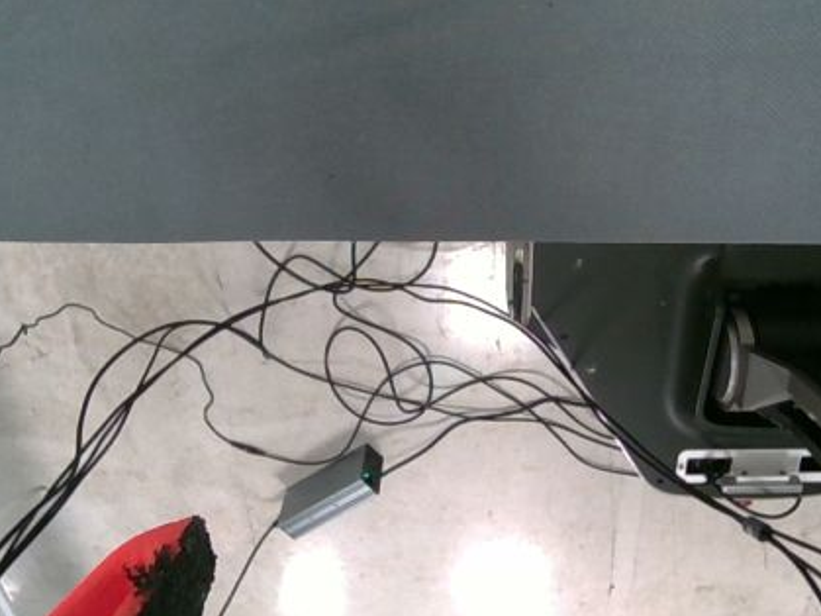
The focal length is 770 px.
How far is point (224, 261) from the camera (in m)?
1.210
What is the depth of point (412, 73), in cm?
19.4
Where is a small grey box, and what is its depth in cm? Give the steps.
Position in the image: (330, 491)
Endpoints: (275, 522), (382, 461)
Size in pixels = sqrt((382 - 275)**2 + (522 - 461)**2) = 123 px
Physical size ~ 22.8 cm
Distance = focal length * physical size / size in pixels = 770 * 22.8 / 123 = 142.7 cm
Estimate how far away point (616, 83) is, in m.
0.195
